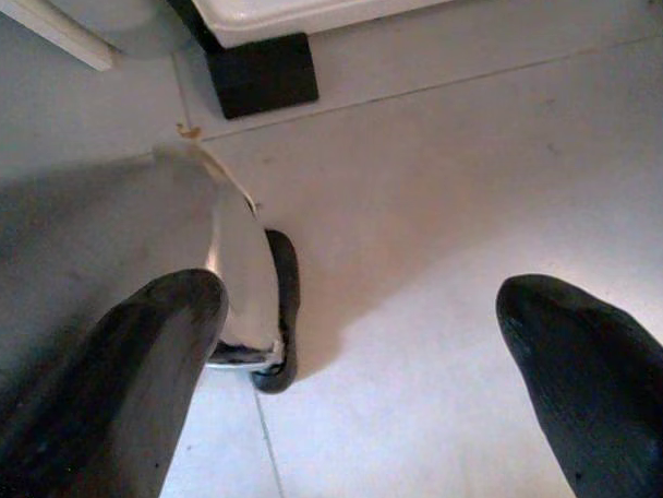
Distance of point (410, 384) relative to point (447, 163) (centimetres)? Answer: The Euclidean distance from point (447, 163) to point (410, 384) measures 27.7 centimetres.
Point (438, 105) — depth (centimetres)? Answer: Point (438, 105) sits 51.7 centimetres from the camera.
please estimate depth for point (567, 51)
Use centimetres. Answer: In camera coordinates, point (567, 51) has a depth of 51.1 centimetres.
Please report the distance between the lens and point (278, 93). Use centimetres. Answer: From the lens, point (278, 93) is about 50.2 centimetres away.
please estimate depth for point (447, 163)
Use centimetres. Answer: The estimated depth of point (447, 163) from the camera is 52.5 centimetres.
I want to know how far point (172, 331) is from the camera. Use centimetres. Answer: The depth at point (172, 331) is 7.5 centimetres.
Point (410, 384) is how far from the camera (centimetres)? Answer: Along the camera's viewing axis, point (410, 384) is 55.5 centimetres out.
